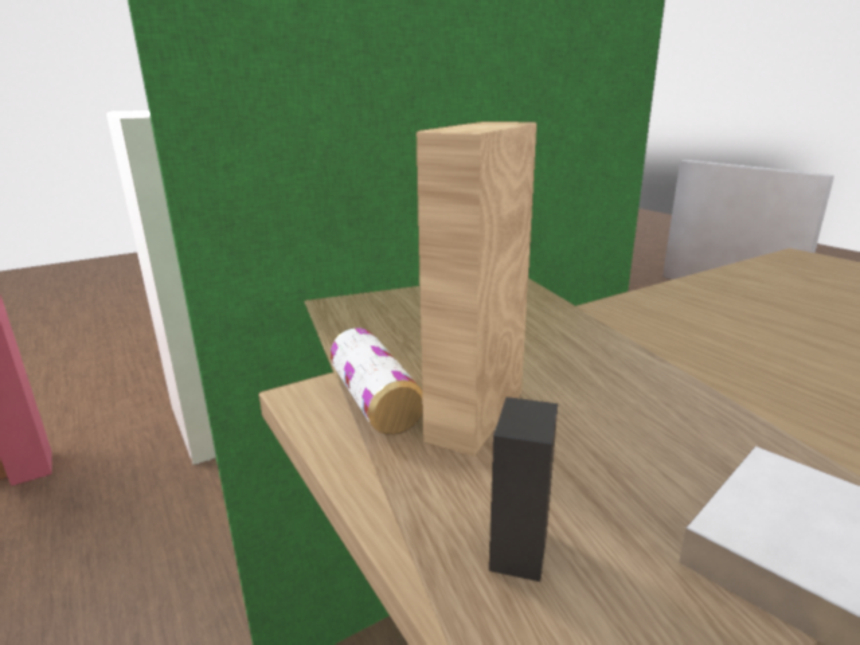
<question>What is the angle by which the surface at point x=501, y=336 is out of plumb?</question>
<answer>around 0°</answer>
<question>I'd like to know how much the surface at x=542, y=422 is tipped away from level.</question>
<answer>around 0°</answer>
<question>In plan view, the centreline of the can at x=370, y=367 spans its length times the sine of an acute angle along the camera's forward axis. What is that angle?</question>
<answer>around 66°</answer>
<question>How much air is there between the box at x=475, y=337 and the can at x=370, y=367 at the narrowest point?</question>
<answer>around 9 mm</answer>
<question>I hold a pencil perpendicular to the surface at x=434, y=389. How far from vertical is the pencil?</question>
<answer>around 90°</answer>
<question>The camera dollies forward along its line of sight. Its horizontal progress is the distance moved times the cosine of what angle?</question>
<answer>around 23°</answer>
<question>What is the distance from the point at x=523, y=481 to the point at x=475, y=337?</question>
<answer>around 131 mm</answer>
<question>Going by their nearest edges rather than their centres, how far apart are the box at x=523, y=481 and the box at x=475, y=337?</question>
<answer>around 79 mm</answer>
